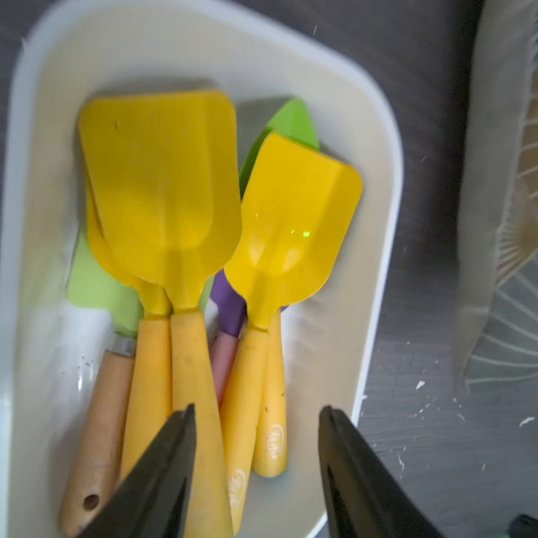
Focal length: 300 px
The vertical component of the wooden handle at (93, 479)'s offset from the gripper axis, in the wrist image, is 6.5cm down.
In gripper coordinates, the offset from the fingertips to the yellow shovel at (302, 195) is 2.9cm right, 4.4cm up and 10.0cm forward.
Laterally, the shallow white plastic storage box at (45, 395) lies away from the gripper tips by 10.3cm left.
The left/right gap between the gripper fingers and the wooden handle at (93, 479) measures 7.6cm left.
The Euclidean distance from the gripper fingertips to the pink handle at (224, 348) is 8.0cm.
The distance between the lens and the wooden handle at (93, 479) is 14.4cm.
